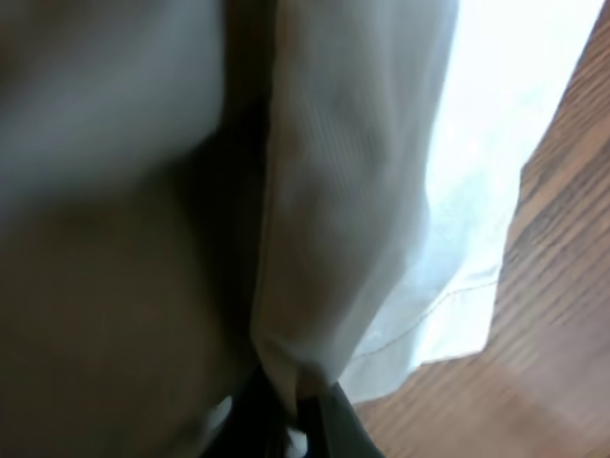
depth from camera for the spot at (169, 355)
approx. 6.4in
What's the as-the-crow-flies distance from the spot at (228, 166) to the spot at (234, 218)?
approx. 0.7in
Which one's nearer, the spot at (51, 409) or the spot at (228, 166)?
the spot at (228, 166)
